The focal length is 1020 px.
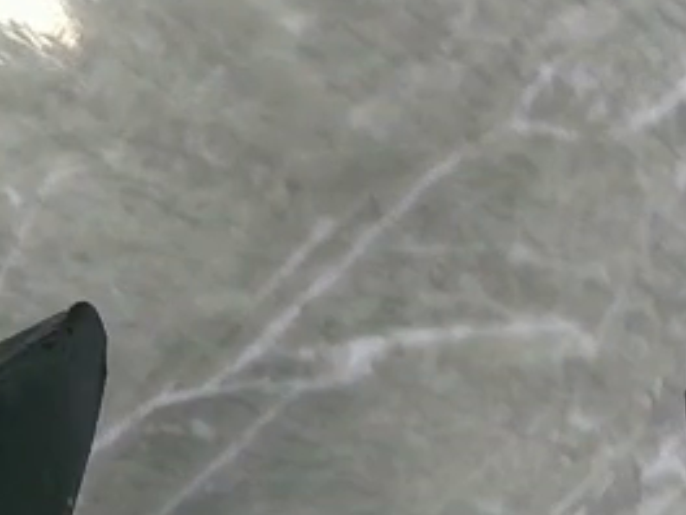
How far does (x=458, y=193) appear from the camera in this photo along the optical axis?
343 mm

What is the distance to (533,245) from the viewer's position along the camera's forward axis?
0.355 metres

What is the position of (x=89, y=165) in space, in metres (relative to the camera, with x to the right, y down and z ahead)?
(-0.073, -0.027, 0.303)

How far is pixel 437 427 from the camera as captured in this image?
35.1 centimetres

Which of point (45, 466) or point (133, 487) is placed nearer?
point (45, 466)

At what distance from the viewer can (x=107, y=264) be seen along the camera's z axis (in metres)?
0.308

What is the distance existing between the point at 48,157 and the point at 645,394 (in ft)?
0.749

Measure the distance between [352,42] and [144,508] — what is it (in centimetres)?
15.9

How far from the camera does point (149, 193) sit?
0.310 metres

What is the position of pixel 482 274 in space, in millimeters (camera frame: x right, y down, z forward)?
(48, 6, 349)

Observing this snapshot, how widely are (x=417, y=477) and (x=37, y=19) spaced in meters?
0.190

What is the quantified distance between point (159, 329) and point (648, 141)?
0.610 feet

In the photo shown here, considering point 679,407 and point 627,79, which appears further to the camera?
point 679,407

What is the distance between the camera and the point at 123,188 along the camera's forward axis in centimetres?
30.7

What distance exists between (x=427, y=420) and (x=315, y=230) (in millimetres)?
77

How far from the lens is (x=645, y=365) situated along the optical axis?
377mm

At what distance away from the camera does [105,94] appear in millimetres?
302

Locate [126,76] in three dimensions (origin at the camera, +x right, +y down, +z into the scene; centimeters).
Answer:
(-6.3, -5.3, 30.3)

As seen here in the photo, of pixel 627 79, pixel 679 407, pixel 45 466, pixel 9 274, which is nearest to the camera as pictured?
pixel 45 466

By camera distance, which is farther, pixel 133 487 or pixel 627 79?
pixel 627 79

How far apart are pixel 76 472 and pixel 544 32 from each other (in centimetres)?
25.0

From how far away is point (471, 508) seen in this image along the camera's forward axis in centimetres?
35.9

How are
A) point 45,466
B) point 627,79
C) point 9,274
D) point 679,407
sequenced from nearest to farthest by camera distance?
point 45,466 → point 9,274 → point 627,79 → point 679,407
